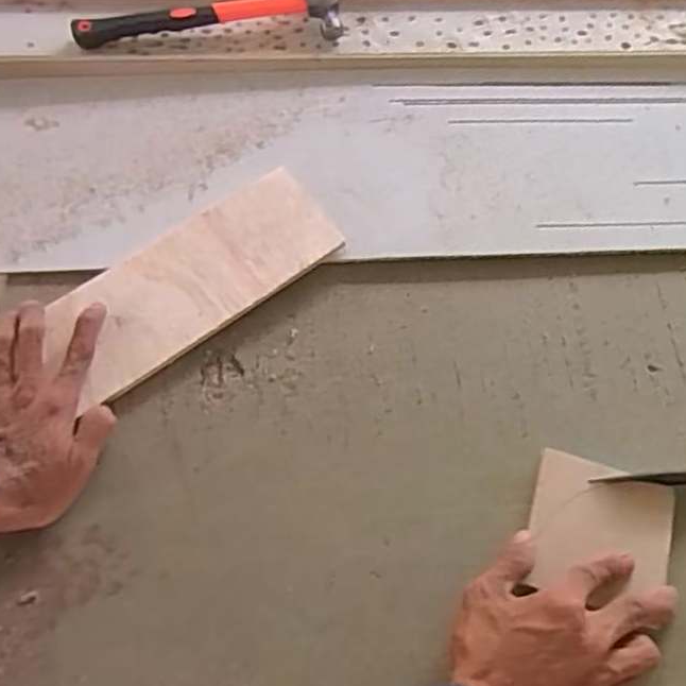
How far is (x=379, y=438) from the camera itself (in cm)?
60.5

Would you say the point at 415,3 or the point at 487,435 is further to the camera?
the point at 415,3

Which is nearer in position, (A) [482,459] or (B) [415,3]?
(A) [482,459]

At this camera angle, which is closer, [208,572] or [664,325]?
[208,572]

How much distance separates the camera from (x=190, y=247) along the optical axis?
65.5cm

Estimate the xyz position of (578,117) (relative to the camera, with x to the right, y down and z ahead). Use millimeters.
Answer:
(233, -224, 710)

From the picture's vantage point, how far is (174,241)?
0.657m

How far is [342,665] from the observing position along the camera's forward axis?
54.3 centimetres

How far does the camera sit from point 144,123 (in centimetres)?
71.6

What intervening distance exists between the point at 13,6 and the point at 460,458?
0.634 metres

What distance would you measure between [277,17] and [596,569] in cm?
58.6

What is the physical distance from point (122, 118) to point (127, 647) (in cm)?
45.7

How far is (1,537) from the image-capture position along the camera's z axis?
57.3cm

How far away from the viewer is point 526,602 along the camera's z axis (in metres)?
0.496

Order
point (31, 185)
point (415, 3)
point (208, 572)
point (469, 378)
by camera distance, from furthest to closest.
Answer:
point (415, 3) → point (31, 185) → point (469, 378) → point (208, 572)

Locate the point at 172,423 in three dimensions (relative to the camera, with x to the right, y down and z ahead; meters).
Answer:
(-0.131, 0.058, 0.609)

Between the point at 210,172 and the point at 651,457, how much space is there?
1.478 feet

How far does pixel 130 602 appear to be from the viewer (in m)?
0.558

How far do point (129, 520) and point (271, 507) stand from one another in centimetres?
10.2

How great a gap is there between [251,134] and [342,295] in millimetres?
189

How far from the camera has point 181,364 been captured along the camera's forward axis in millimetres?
629

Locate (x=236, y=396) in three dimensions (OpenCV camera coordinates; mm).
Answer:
(-84, 39, 619)

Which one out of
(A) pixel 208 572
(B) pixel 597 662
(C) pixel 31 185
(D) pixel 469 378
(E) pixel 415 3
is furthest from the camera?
(E) pixel 415 3
